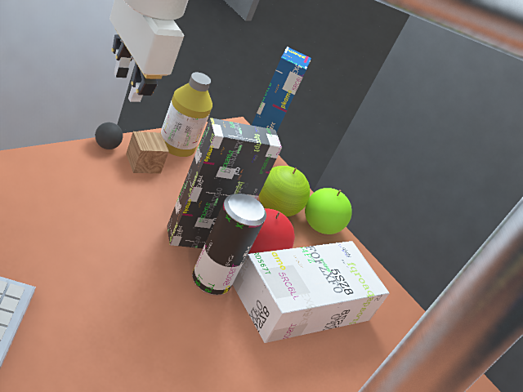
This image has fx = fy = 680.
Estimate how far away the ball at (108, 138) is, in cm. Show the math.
True size ≈ 3.7 cm
Endpoints: (108, 122), (108, 149)
Size in the image = 149 - 122 = 27 px
Depth = focal length × true size / size in the image = 680 × 3.7 / 27 = 93.2 cm
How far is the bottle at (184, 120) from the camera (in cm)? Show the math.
True size ≈ 13.4 cm
Endpoints: (172, 154), (203, 73)
Size in the image = √((203 - 172)² + (154 - 73)²) = 87 px
Depth = focal length × true size / size in the image = 680 × 13.4 / 87 = 104.7 cm
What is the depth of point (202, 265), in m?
0.84
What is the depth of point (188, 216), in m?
0.87
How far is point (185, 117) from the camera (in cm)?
100.4
